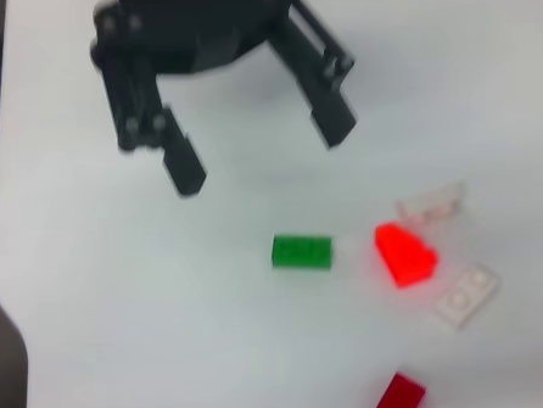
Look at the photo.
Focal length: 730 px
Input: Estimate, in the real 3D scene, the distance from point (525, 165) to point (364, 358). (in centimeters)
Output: 14.5 cm
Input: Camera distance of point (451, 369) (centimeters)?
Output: 35.3 cm
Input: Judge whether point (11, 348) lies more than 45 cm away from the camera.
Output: yes
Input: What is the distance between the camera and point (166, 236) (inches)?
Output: 16.4 in
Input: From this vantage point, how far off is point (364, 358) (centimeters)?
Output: 36.1 cm
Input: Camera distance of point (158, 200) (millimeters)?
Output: 432 mm
